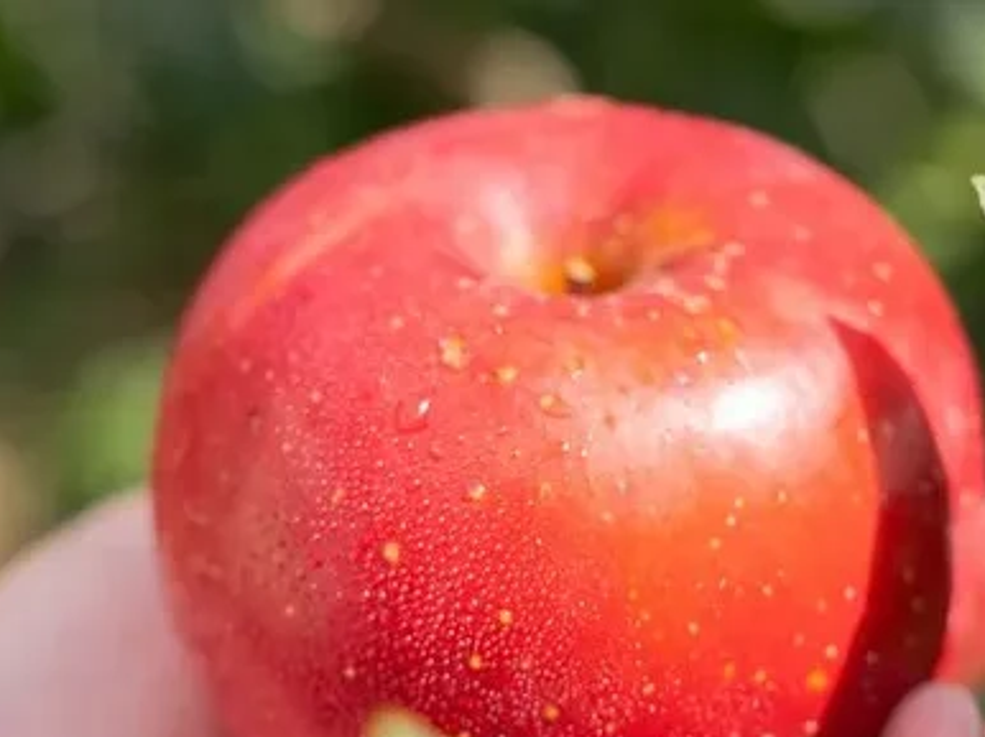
The distance between the lens and the red apple at (570, 467) is 286 millimetres.
Point (121, 567) appears at a camera distance of 398 millimetres.
Straight-line distance, the red apple at (570, 467) to point (825, 557): 27 millimetres.
Looking through the camera, point (720, 189) is about 314 millimetres away.
The camera sees point (343, 651) at a depth of 296 millimetres.
Point (343, 651) and point (121, 567) are 109 millimetres apart.
The range from the camera to point (825, 557) is 294 millimetres.
